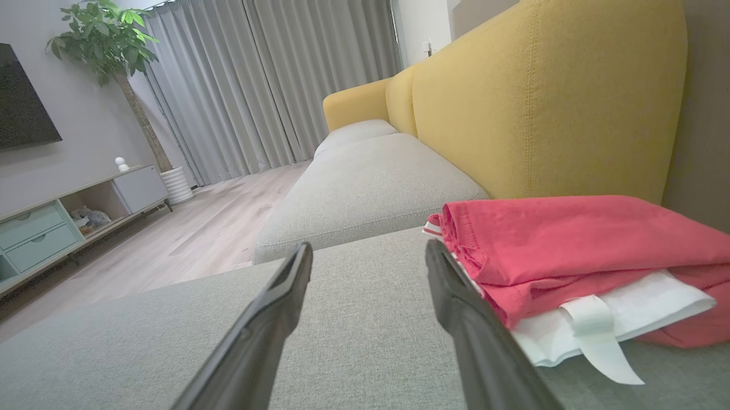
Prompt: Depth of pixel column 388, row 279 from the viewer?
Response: 30.8 centimetres.

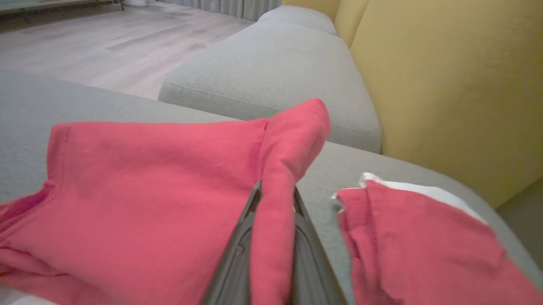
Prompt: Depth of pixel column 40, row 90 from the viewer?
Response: 29.3 centimetres.

